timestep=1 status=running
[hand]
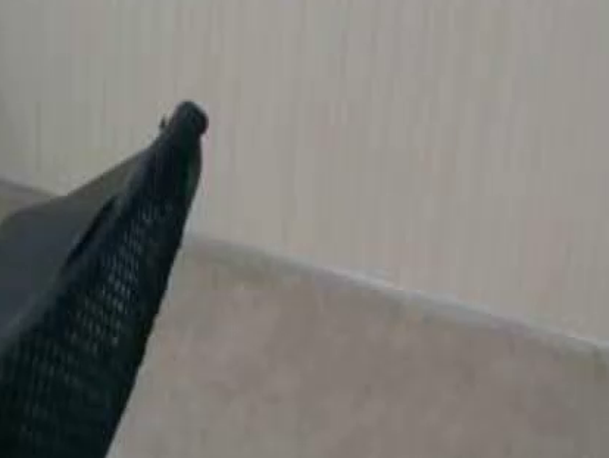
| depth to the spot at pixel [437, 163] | 103.4 centimetres |
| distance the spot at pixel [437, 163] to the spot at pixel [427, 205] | 5.0 centimetres |
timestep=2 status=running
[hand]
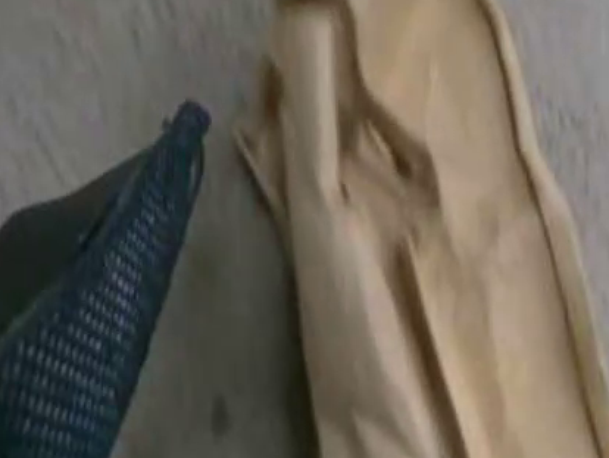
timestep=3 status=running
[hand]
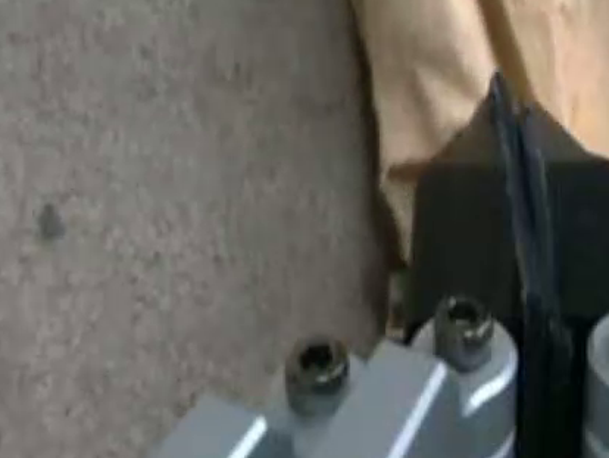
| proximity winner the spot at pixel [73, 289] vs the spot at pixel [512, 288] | the spot at pixel [512, 288] |
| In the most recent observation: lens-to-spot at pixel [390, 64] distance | 16.3 centimetres |
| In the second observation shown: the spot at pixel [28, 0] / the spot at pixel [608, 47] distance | 25.0 centimetres |
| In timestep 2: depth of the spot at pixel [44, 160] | 18.1 centimetres |
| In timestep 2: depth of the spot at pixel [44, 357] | 8.5 centimetres |
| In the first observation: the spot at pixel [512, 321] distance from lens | 105.7 centimetres |
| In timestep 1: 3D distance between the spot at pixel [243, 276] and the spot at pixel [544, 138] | 46.6 centimetres |
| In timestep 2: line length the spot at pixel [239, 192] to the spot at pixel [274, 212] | 1.1 centimetres |
